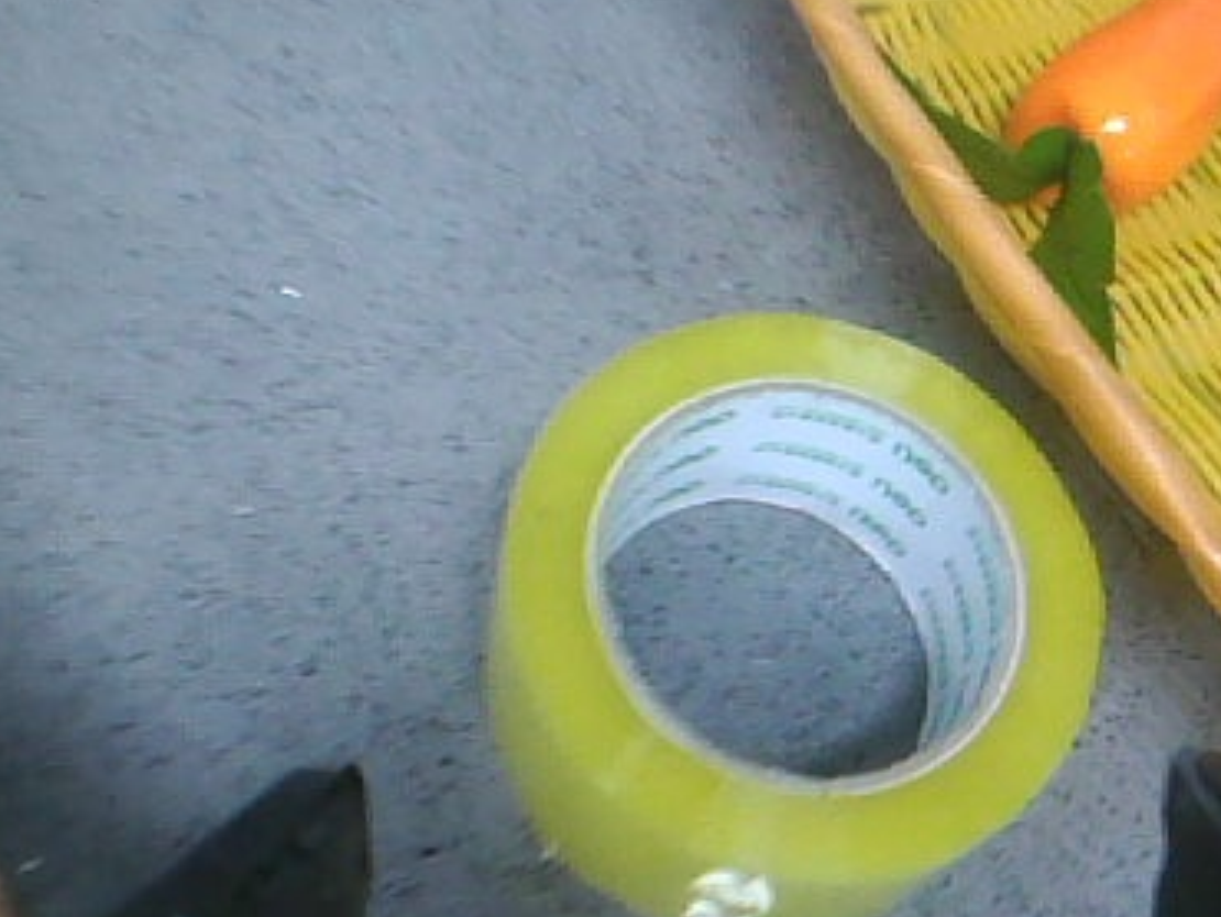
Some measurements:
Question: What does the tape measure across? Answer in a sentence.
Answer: That'd be about 118 mm.

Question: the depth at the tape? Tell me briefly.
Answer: 327 mm from the camera.

